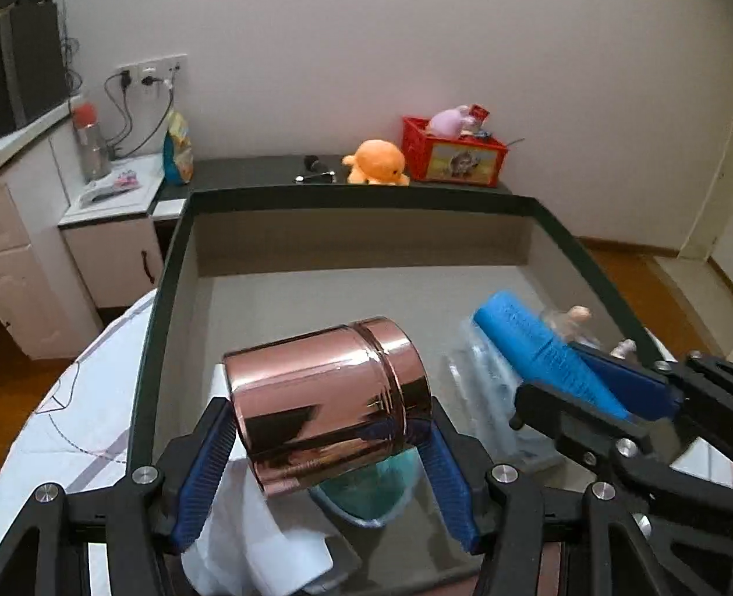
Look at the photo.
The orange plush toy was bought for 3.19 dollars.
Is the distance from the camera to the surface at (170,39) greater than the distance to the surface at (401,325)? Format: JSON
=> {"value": true}
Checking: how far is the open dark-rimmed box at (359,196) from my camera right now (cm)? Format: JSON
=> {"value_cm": 25}
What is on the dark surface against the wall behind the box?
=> An orange plush toy, a red basket and a small black item
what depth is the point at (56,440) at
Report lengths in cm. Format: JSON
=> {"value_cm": 13}
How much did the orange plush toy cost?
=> The orange plush toy cost 3.19 dollars.
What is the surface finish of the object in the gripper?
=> Shiny, mirror-like metallic
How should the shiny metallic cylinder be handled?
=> Grip it firmly but gently around its sides, since its smooth surface could slip or scratch.
